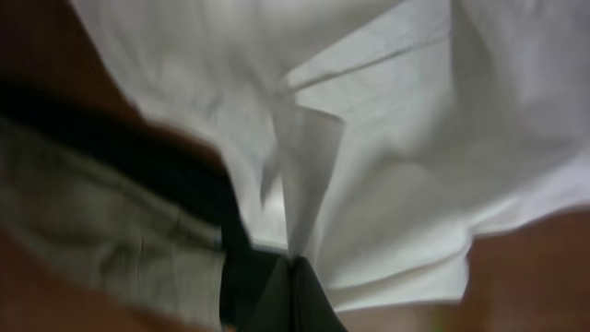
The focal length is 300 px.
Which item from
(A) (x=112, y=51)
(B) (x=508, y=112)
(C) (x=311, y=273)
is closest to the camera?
(C) (x=311, y=273)

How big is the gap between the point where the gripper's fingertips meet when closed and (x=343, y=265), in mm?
143

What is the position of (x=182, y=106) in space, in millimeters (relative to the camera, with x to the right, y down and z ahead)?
(-92, -49, 241)

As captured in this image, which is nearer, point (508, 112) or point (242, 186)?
point (508, 112)

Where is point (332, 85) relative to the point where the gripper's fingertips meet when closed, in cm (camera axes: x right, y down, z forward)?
(2.3, -8.4, 9.1)

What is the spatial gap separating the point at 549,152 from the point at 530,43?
0.060 meters

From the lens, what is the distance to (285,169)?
0.232 meters

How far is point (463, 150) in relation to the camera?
0.181m

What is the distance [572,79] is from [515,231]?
0.095 metres

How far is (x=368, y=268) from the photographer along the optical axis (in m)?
0.223

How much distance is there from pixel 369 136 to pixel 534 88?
0.290 feet

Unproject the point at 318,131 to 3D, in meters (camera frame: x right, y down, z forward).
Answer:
(0.015, -0.024, 0.206)

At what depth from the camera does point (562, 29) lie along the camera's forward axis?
0.127 m

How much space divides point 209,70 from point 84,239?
0.309 m

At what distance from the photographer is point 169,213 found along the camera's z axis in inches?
12.30

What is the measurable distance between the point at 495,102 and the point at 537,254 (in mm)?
104

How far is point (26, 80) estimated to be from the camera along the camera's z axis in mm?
310

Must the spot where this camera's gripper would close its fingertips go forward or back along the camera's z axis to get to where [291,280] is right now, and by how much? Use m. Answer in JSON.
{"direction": "back", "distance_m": 0.019}

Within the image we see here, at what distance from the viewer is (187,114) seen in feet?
0.800

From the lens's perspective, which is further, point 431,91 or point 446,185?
point 446,185

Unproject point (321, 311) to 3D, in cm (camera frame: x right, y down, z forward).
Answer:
(0.5, 3.0, 6.2)

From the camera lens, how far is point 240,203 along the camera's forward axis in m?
0.266

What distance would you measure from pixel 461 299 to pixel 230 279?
0.220 m

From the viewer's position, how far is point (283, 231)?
0.858 ft

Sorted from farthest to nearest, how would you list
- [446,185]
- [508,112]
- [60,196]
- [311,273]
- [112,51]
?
1. [60,196]
2. [112,51]
3. [446,185]
4. [508,112]
5. [311,273]

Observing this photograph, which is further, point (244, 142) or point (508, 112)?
point (244, 142)

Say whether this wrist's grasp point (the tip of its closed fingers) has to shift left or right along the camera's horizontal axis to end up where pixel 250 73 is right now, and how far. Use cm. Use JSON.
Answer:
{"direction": "left", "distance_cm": 3.0}
